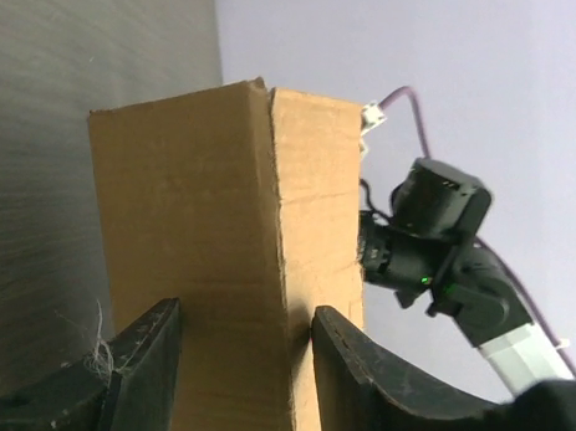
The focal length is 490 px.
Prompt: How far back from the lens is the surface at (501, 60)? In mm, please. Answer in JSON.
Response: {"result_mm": 814}

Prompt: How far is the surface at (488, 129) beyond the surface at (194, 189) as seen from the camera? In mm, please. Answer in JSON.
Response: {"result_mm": 676}

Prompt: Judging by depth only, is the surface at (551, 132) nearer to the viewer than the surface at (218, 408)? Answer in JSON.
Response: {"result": false}

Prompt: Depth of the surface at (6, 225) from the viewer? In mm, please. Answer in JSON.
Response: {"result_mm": 294}

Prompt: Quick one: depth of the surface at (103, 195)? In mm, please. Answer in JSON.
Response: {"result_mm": 156}

